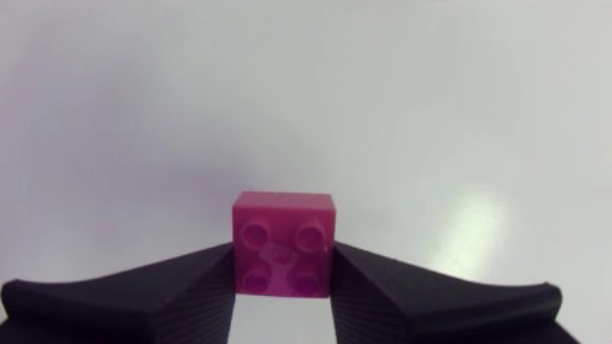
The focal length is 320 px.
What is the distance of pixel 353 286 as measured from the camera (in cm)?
7.4

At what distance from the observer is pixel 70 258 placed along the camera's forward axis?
0.582ft

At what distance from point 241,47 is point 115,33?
0.10 meters

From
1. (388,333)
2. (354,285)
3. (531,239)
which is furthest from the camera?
(531,239)

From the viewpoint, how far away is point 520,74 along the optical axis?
175 mm

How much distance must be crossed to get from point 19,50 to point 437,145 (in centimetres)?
33.6

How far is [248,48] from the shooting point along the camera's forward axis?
0.584 ft

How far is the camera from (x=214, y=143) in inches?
6.96

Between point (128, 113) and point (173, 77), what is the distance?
0.04 m

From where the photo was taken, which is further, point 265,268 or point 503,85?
point 503,85

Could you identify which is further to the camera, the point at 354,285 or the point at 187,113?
the point at 187,113

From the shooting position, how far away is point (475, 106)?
0.17 m

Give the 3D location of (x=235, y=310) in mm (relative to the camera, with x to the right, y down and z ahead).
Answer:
(-40, 82, 175)

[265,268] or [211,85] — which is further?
[211,85]

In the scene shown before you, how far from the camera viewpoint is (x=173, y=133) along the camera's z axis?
177 mm

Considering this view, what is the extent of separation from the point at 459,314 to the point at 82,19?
0.899 feet

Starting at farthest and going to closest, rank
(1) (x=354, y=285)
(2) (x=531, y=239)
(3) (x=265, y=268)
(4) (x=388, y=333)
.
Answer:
(2) (x=531, y=239) → (3) (x=265, y=268) → (1) (x=354, y=285) → (4) (x=388, y=333)

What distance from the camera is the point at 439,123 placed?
0.574ft

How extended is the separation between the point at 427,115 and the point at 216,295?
0.494 ft

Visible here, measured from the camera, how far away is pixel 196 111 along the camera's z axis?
0.582 feet

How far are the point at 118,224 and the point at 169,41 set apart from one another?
0.12 meters

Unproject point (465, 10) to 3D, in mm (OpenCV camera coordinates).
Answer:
(108, -106, 177)

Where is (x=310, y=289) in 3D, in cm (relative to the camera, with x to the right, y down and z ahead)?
(0.2, 3.7, 9.7)
